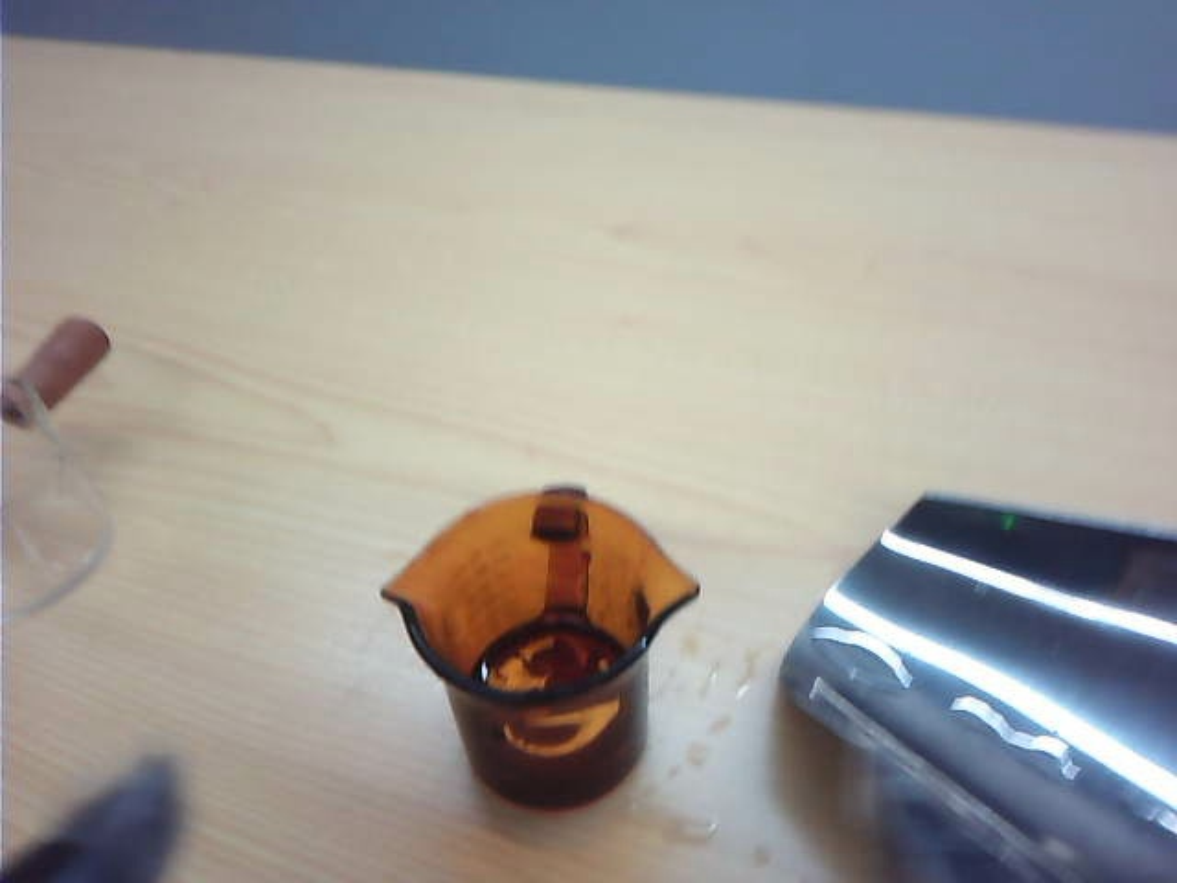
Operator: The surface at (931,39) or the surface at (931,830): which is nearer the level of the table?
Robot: The surface at (931,830).
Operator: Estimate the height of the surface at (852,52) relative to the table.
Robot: 1.4 inches.
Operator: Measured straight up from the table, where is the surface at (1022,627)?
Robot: 0.8 inches.
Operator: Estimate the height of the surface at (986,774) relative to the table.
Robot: 0.8 inches.
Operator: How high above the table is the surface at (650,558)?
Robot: 2.3 inches.
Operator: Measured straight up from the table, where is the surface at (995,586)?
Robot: 0.8 inches.
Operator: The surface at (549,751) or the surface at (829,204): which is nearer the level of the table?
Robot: The surface at (829,204).
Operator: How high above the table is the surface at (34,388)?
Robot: 1.6 inches.
